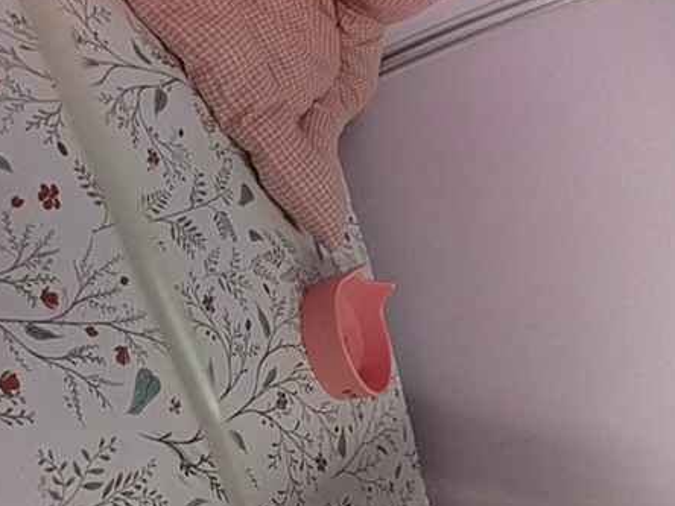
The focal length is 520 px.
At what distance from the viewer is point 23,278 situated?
0.742 ft

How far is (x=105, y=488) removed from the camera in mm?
228

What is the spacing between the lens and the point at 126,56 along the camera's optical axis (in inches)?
14.18

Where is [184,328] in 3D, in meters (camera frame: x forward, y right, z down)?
(0.327, -0.100, 0.050)

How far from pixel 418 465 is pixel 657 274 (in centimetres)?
40.4

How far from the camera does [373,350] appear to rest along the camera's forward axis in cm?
55.3

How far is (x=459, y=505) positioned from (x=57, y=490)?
62.0cm

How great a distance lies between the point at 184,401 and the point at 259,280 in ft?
0.491

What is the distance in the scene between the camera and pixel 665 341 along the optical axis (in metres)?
0.585

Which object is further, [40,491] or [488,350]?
[488,350]

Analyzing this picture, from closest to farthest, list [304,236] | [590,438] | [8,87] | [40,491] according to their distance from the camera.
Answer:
[40,491] → [8,87] → [304,236] → [590,438]

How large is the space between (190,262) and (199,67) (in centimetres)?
18.0

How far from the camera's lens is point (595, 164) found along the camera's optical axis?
63.4 centimetres

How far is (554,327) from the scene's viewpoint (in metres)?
0.646

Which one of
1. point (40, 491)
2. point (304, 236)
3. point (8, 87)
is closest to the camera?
point (40, 491)

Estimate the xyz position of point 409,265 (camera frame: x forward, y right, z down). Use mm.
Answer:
(731, 102, 17)

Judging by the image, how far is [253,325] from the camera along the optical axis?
0.403m

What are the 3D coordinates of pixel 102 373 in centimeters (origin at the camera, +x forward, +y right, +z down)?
(25.4, -12.6, 6.4)

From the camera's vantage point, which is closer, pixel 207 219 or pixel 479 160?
pixel 207 219

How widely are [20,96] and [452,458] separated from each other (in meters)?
0.675

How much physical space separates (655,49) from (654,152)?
0.493ft

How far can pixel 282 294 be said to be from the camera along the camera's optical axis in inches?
18.09
